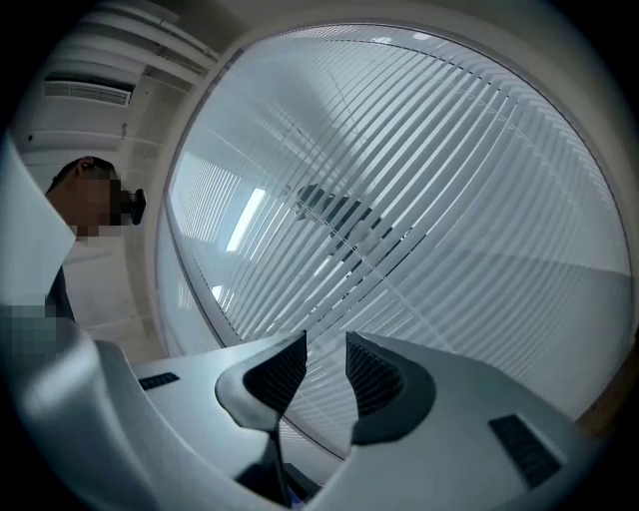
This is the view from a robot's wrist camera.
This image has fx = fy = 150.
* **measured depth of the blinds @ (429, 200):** 7.5 in.
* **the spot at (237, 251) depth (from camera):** 14.7 in.
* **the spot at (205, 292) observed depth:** 18.4 in.
